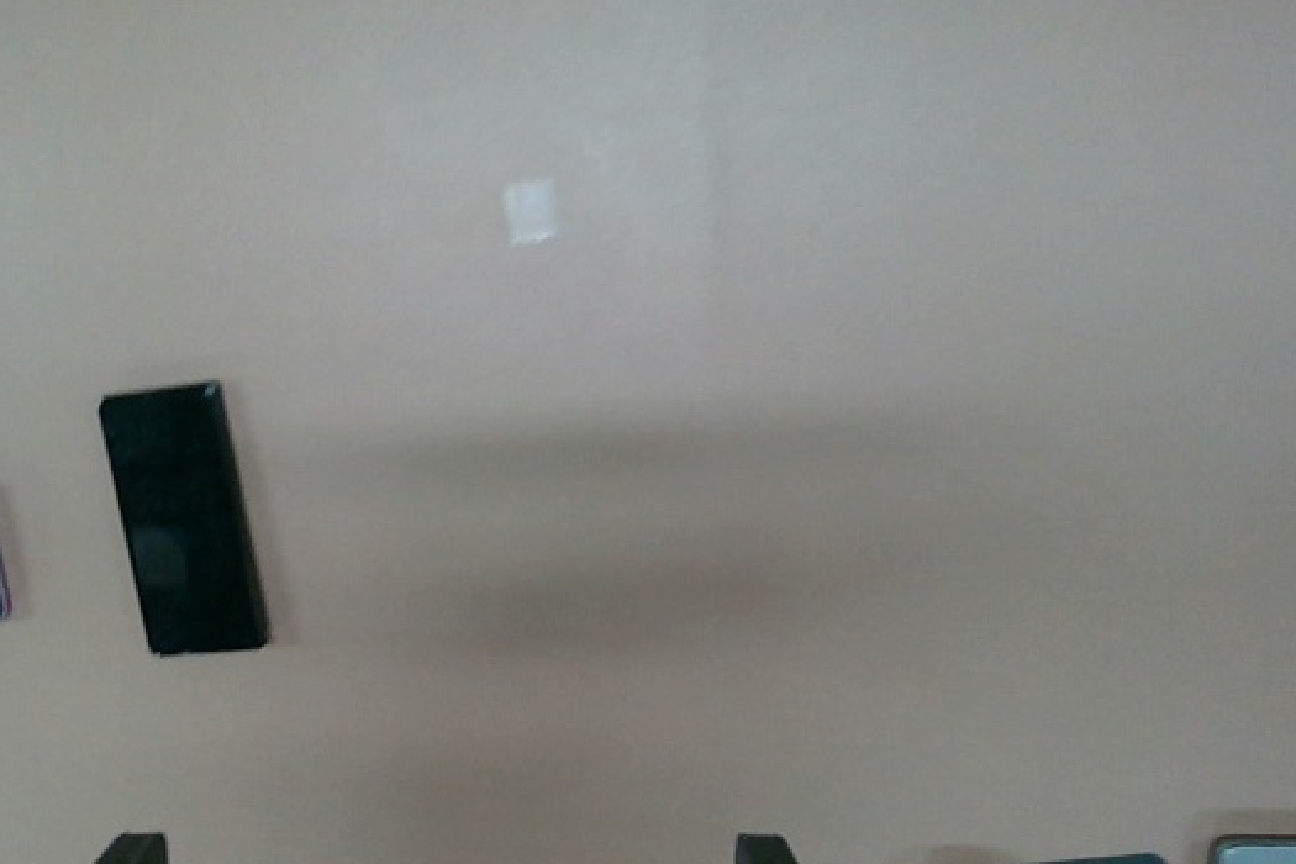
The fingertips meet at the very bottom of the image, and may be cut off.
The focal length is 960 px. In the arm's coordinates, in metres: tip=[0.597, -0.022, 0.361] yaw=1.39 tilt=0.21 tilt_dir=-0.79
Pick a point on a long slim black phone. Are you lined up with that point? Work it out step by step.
Long slim black phone: at (183, 514)
Spot straight below the gripper: (573, 435)
Offset right in the picture ~ -0.222 m
Offset up in the picture ~ -0.044 m
Picture right, in the arm's axes = (cos(yaw), sin(yaw)) = (cos(1.39), sin(1.39)) = (0.180, 0.984)
Picture up, in the arm's axes = (-sin(yaw), cos(yaw)) = (-0.984, 0.180)
Move = offset right * picture right + offset up * picture up = -0.222 * (0.180, 0.984) + (-0.044) * (-0.984, 0.180) = (0.003, -0.226) m
New position = tip + move = (0.597, -0.022) + (0.003, -0.226) = (0.600, -0.248) m
Distance to move = sqrt(0.003**2 + (-0.226)**2) = 0.226 m
Lined up (within 0.02 m)? 0.226 >= 0.02, so no
